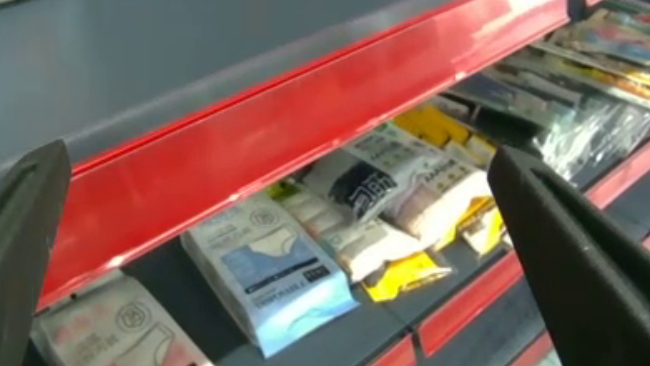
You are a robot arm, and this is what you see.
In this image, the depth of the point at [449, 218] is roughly 66.8cm.
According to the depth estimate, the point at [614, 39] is 103.4cm from the camera.
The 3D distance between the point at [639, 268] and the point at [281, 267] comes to 50.7cm.
